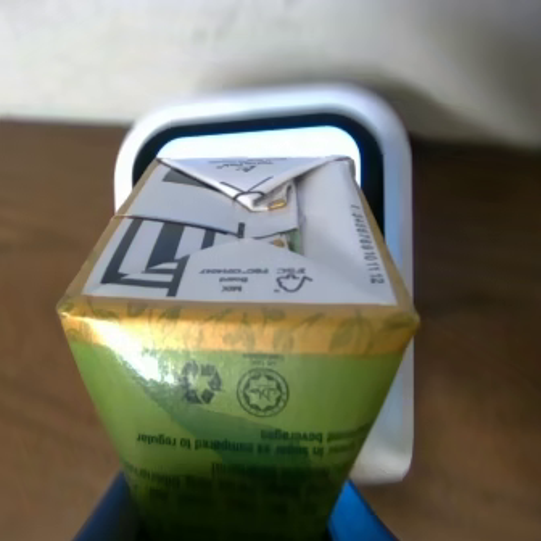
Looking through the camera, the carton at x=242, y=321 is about 5 cm away.
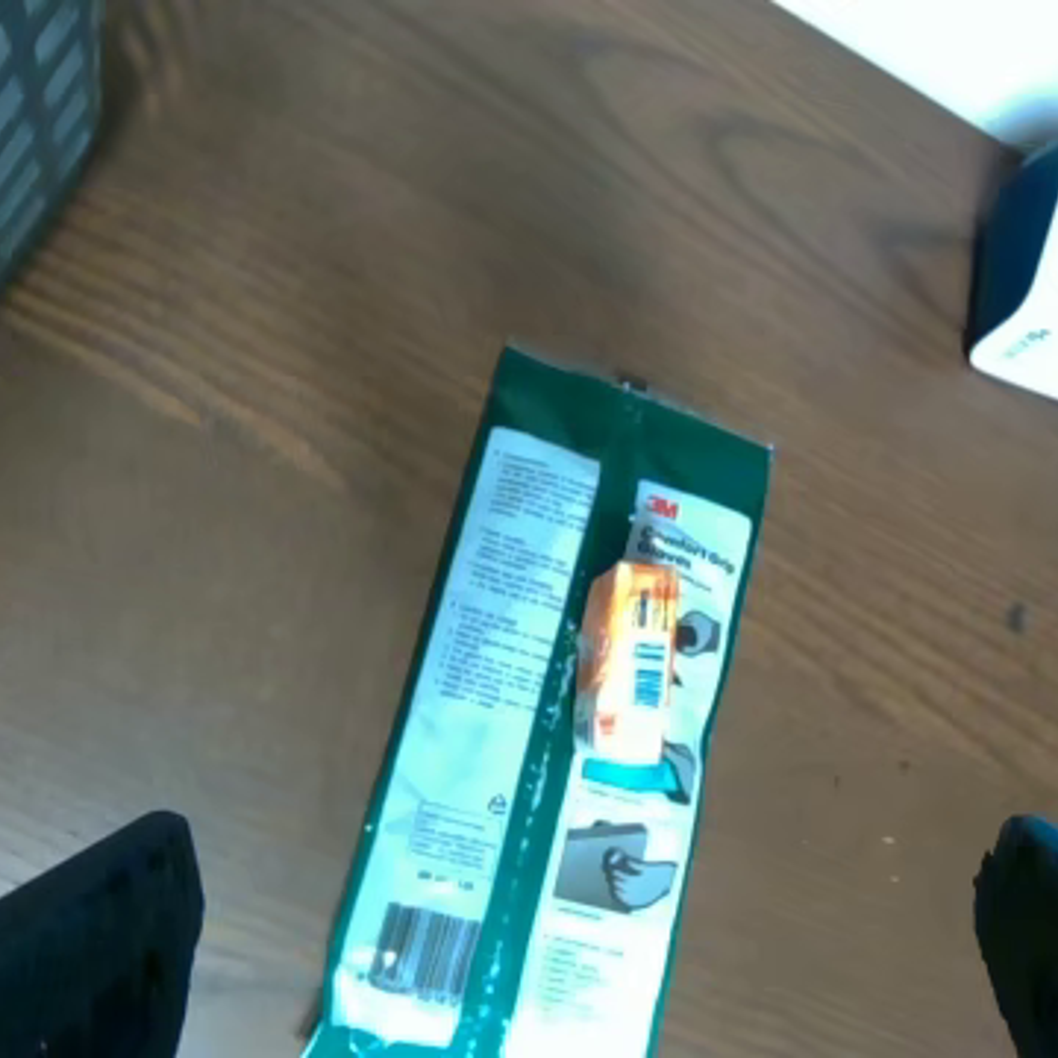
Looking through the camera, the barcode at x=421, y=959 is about 35 cm away.
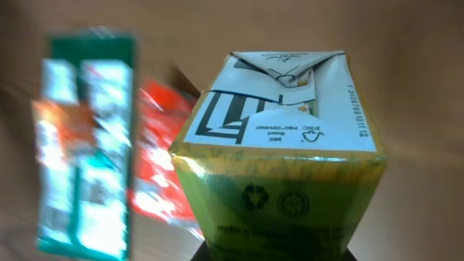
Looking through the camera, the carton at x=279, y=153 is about 5 cm away.
